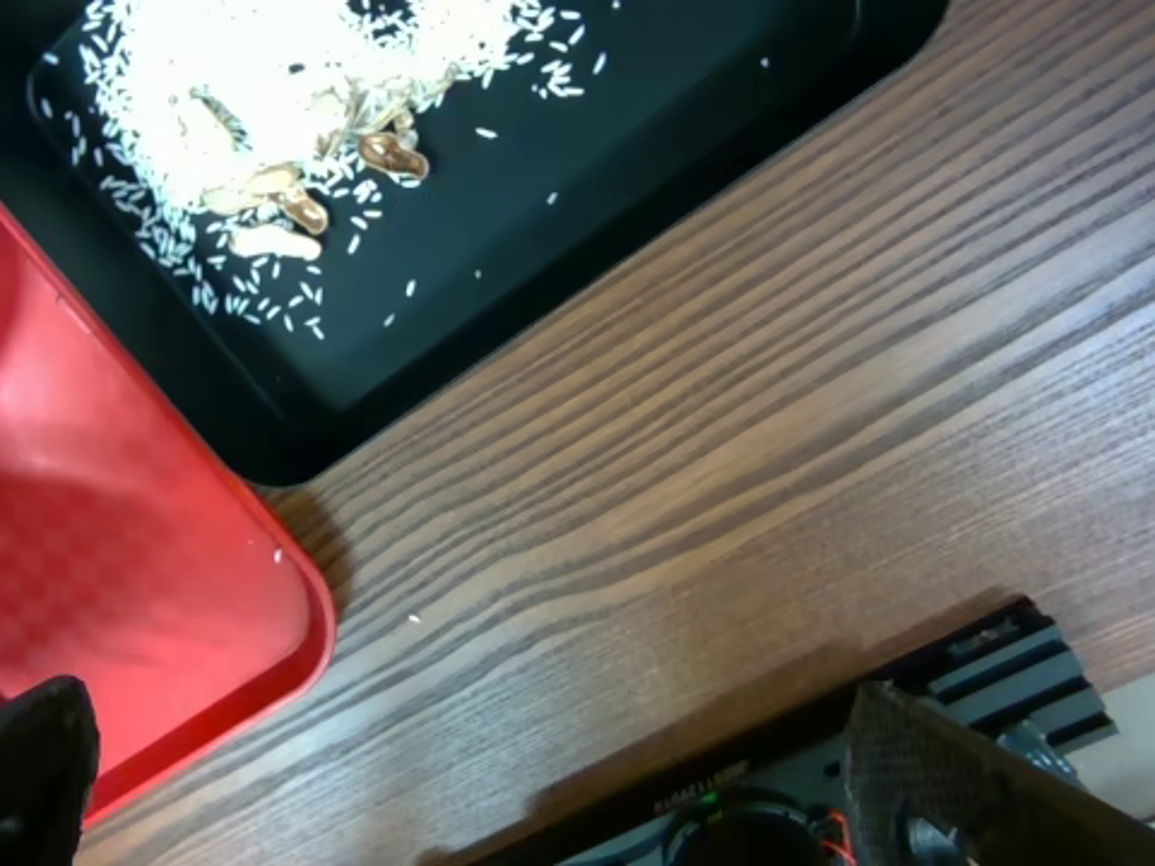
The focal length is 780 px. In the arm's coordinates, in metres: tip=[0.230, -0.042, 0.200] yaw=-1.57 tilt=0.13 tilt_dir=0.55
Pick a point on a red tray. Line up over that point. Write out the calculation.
Red tray: at (51, 525)
Where the gripper would land: (512, 350)
Error right in the picture ≈ -0.199 m
Error up in the picture ≈ -0.082 m
Picture right, in the arm's axes = (cos(yaw), sin(yaw)) = (cos(-1.57), sin(-1.57)) = (0.001, -1.000)
Picture up, in the arm's axes = (-sin(yaw), cos(yaw)) = (1.000, 0.001)
Move = error right × picture right + error up × picture up = -0.199 × (0.001, -1.000) + (-0.082) × (1.000, 0.001) = (-0.082, 0.199) m
Target = tip + move = (0.230, -0.042) + (-0.082, 0.199) = (0.148, 0.157) m
Distance to move = √((-0.082)² + 0.199²) = 0.215 m
Lined up before moving (within 0.02 m)? 0.215 ≥ 0.02, so no
